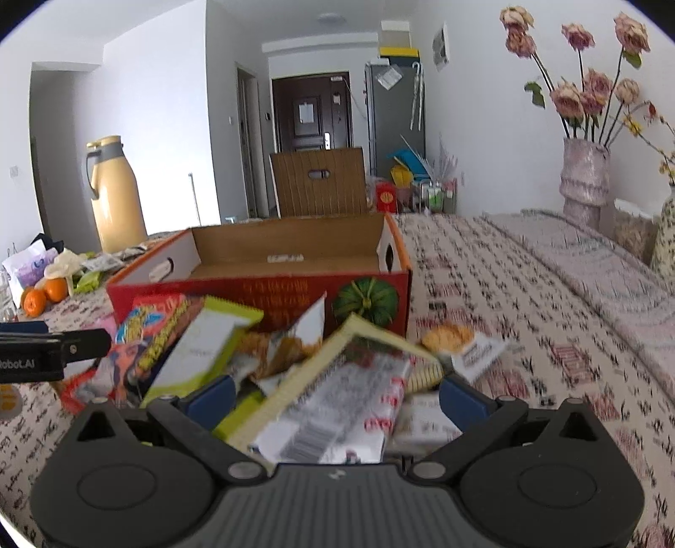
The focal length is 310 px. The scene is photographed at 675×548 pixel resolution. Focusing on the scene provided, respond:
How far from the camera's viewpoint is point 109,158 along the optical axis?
560 millimetres

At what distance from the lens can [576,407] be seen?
66 mm

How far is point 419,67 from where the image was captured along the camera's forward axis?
2.317 meters

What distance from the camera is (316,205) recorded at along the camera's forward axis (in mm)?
1237

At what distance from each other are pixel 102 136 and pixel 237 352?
362.4cm

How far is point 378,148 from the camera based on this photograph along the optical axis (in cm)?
277.4

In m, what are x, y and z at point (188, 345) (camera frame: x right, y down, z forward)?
(-0.110, 0.030, 0.211)

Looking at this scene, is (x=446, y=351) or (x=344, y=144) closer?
(x=446, y=351)

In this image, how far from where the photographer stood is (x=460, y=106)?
1583mm

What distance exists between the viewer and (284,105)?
4016 mm

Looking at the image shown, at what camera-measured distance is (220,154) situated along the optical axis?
2626mm

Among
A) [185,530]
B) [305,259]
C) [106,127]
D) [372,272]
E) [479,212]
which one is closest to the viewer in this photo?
[185,530]

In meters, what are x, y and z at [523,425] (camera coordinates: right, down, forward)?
(0.051, 0.033, 0.072)

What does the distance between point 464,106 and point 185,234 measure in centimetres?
181.6

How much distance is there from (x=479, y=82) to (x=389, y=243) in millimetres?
1519

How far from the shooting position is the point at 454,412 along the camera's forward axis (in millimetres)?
111

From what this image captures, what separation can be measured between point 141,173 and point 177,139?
0.540 meters

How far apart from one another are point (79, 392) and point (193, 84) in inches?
118.61

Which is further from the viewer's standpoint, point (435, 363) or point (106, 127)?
point (106, 127)

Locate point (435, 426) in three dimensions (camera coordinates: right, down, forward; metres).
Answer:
(0.058, 0.073, 0.172)

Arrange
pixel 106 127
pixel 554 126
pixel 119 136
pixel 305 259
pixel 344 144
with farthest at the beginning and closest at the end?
pixel 344 144 > pixel 106 127 > pixel 554 126 > pixel 119 136 > pixel 305 259

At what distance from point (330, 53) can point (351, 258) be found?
15.473 ft

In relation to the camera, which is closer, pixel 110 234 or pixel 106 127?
pixel 110 234
